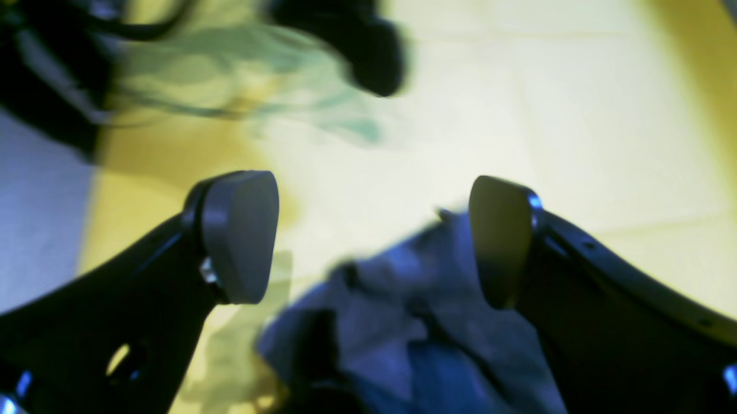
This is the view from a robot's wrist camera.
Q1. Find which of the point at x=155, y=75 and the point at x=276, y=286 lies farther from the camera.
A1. the point at x=155, y=75

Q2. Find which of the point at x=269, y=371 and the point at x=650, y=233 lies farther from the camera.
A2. the point at x=650, y=233

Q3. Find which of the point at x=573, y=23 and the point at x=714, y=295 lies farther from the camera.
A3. the point at x=573, y=23

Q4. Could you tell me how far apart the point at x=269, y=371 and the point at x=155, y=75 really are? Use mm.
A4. 286 mm

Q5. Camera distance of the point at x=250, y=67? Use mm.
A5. 305 mm

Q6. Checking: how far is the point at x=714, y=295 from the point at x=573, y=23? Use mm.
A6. 302 mm

